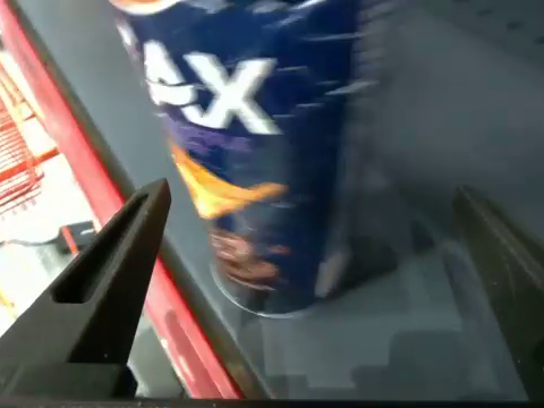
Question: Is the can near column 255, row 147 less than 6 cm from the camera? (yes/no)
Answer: No

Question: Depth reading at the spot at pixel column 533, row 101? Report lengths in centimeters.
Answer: 27.6

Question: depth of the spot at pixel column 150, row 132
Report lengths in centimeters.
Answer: 25.8

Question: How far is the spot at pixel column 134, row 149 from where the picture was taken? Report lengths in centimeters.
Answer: 25.0

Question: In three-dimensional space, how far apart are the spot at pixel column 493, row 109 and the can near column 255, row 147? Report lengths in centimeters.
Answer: 25.9

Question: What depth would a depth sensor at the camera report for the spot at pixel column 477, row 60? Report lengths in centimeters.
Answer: 30.1

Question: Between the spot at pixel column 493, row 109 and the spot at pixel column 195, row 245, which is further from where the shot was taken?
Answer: spot at pixel column 493, row 109

